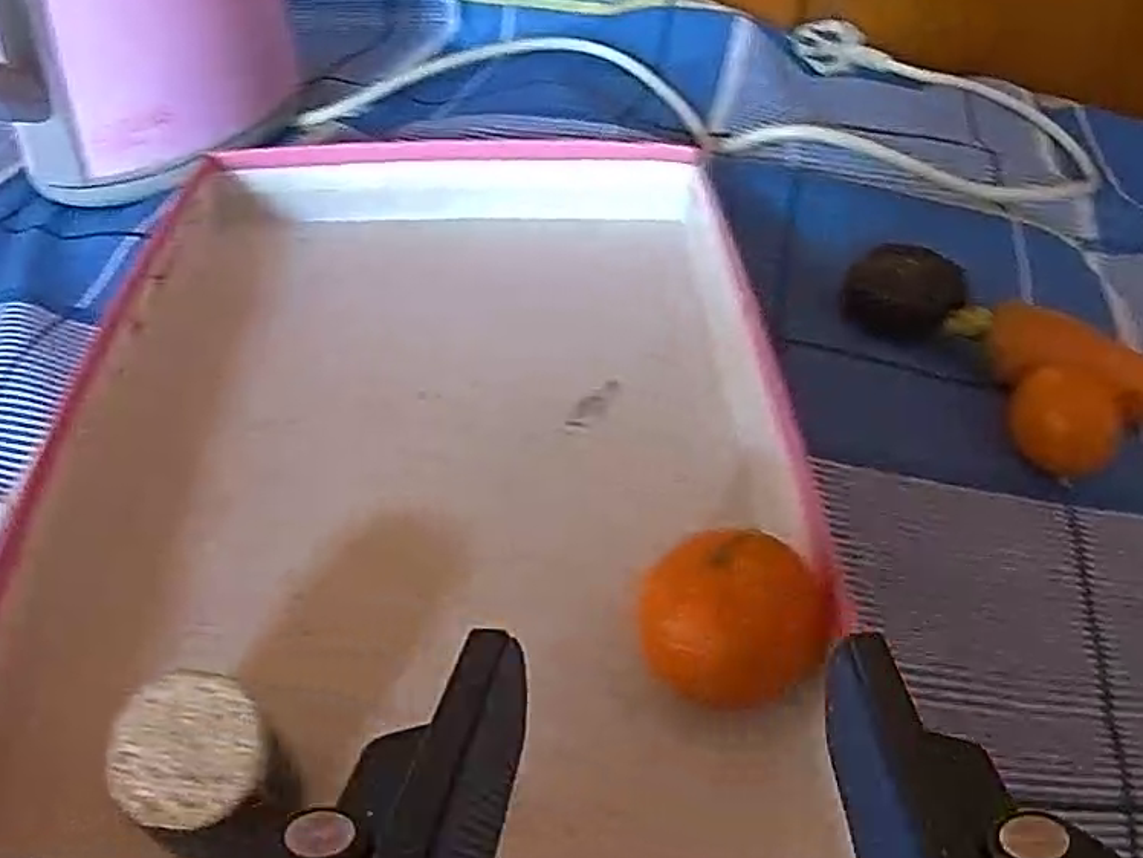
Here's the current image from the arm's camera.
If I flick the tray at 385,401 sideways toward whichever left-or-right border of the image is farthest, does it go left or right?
right
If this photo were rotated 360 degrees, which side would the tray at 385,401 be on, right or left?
left
